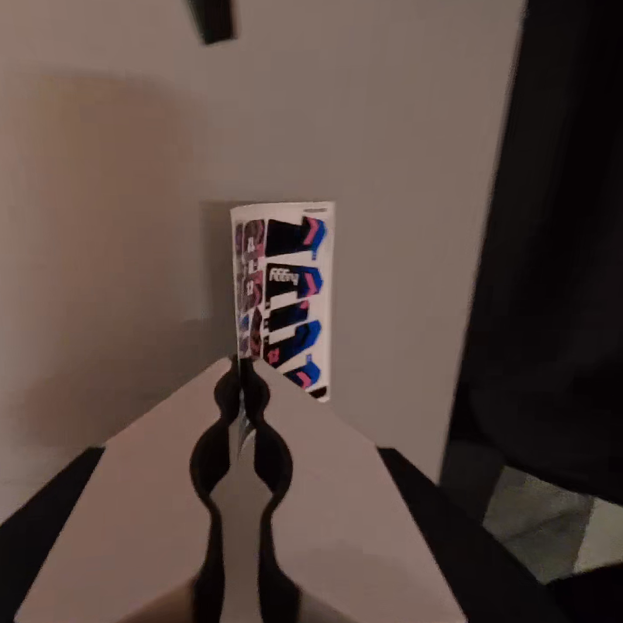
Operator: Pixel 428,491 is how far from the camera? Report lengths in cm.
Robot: 8.6 cm
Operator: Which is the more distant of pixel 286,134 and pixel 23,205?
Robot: pixel 286,134
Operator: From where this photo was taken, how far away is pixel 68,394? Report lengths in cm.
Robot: 13.7 cm
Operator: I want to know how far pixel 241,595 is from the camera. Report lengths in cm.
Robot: 19.0 cm
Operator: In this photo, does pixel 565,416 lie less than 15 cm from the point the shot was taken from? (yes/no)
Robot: no
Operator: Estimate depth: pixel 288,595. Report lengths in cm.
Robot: 6.3 cm
